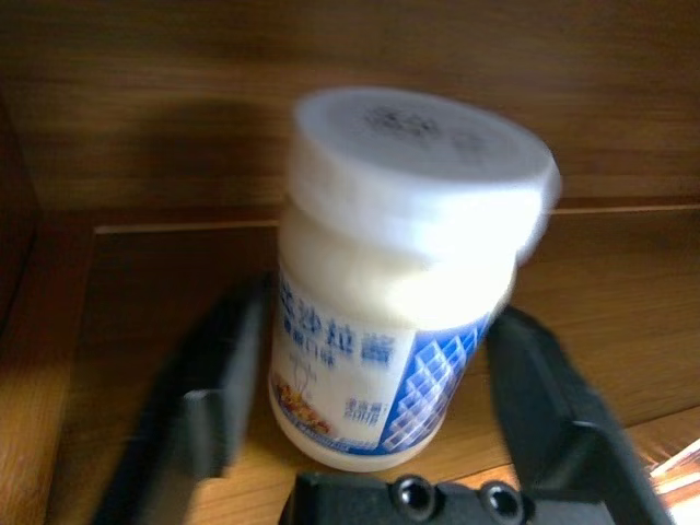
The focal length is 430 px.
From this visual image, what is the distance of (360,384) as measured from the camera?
9.8 cm

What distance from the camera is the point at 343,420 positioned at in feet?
0.351

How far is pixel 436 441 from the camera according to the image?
13.5 cm

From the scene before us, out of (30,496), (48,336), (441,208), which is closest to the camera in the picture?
(441,208)

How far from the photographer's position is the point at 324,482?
0.062m

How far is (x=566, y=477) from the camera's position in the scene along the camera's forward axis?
0.079m

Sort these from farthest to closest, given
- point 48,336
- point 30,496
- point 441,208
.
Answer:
point 48,336 → point 30,496 → point 441,208

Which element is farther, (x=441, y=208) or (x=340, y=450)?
(x=340, y=450)

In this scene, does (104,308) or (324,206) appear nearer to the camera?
(324,206)

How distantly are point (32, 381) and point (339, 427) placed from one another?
0.097m

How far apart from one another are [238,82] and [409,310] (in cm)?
13.7

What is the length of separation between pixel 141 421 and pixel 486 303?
0.225 ft

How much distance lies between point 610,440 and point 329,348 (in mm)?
55

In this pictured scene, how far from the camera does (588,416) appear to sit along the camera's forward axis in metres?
0.075

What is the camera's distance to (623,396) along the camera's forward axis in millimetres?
168

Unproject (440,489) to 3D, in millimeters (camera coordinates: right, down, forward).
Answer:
(14, 34, 65)

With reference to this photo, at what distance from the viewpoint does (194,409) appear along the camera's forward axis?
0.070 metres

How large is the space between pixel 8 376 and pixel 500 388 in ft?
0.471

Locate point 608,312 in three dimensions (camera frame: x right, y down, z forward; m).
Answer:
(0.126, 0.023, 0.208)

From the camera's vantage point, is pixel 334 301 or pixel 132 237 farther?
pixel 132 237

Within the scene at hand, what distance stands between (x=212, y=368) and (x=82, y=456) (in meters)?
0.070

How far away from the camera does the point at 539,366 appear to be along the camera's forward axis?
0.087 meters

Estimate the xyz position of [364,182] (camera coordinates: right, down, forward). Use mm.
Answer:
(3, -14, 74)
